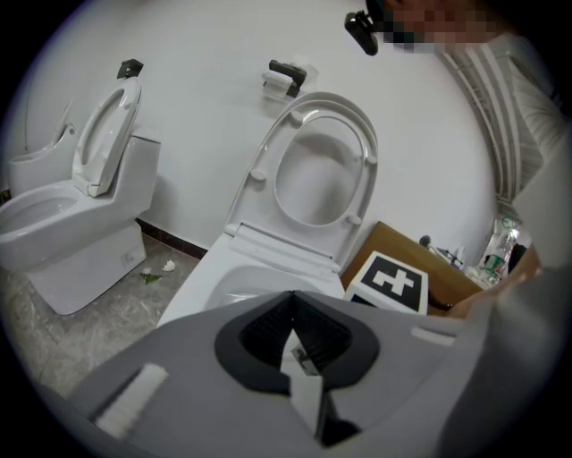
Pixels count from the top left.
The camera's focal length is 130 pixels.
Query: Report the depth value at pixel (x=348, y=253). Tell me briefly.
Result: Looking through the camera, pixel (x=348, y=253) is about 15.8 inches away.
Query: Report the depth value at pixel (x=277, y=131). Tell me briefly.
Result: Looking through the camera, pixel (x=277, y=131) is about 12.4 inches away.
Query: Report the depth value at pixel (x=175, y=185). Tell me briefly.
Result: Looking through the camera, pixel (x=175, y=185) is about 23.4 inches away.
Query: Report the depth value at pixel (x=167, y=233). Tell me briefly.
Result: Looking through the camera, pixel (x=167, y=233) is about 26.7 inches away.
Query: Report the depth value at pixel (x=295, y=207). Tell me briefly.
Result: Looking through the camera, pixel (x=295, y=207) is about 16.3 inches away.
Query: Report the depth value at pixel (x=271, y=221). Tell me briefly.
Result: Looking through the camera, pixel (x=271, y=221) is about 14.6 inches away.
